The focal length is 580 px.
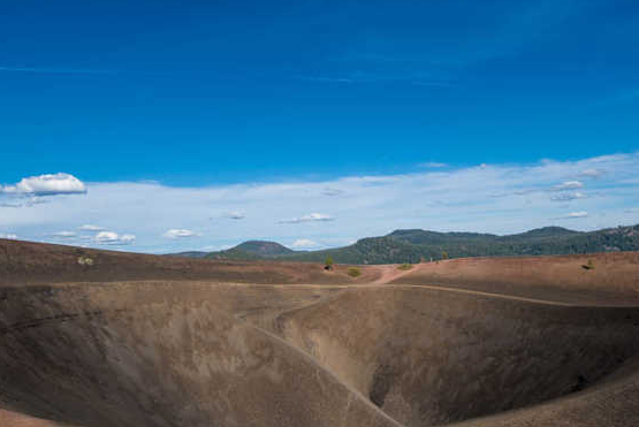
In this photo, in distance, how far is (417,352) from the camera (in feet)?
248

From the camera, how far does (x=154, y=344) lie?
2694 inches

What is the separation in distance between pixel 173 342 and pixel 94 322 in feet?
30.6

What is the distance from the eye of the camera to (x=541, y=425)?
131ft

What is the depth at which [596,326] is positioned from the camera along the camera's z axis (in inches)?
2487

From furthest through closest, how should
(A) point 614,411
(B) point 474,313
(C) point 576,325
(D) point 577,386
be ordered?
1. (B) point 474,313
2. (C) point 576,325
3. (D) point 577,386
4. (A) point 614,411

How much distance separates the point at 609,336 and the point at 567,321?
6247mm

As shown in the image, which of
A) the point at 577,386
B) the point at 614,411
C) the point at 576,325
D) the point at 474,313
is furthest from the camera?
the point at 474,313

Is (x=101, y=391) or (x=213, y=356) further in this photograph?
(x=213, y=356)

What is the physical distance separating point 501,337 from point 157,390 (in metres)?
38.6

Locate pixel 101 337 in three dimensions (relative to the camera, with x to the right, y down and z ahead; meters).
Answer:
(-24.70, 13.74, 65.84)

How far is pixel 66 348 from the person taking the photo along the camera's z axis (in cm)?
6147

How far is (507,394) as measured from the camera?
199 feet

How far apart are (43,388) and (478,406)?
136 feet

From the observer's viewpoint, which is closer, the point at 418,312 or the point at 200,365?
the point at 200,365

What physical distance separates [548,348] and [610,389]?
68.6ft

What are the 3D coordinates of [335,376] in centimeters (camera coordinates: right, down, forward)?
(146, 1814, 6863)

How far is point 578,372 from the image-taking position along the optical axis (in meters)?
57.6

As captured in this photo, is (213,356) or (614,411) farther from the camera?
(213,356)

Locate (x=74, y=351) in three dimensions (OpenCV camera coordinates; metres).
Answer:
(-25.99, 14.30, 61.54)

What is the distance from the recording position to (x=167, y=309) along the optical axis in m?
74.5

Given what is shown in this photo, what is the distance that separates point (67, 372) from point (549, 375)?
153 ft

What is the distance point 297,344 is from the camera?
78.4 metres
